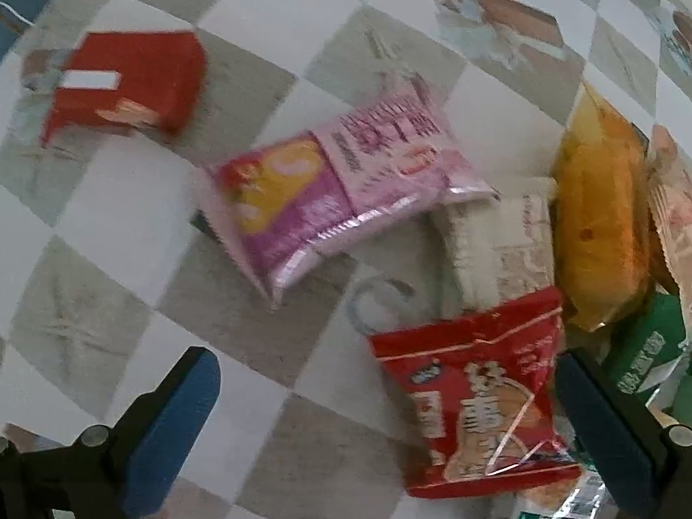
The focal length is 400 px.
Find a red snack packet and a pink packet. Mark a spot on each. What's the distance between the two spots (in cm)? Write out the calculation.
Red snack packet: pixel (475, 375), depth ≈ 13.1 cm
Pink packet: pixel (290, 204), depth ≈ 13.2 cm
Difference in the image plane ≈ 8.6 cm
Depth difference = 13.2 - 13.1 = 0.1 cm
Total distance = √(difference in the image plane² + depth difference²) = √(8.6² + 0.1²) = 8.6 cm
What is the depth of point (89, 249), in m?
0.14
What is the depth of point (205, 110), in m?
0.16
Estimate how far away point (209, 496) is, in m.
0.14
